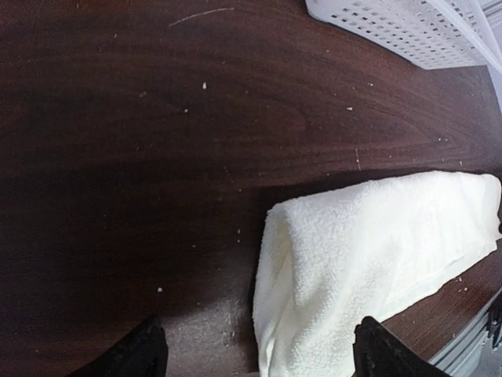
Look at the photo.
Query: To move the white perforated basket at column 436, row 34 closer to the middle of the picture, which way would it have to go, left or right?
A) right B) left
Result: B
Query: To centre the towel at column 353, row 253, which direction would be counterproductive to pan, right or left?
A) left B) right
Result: A
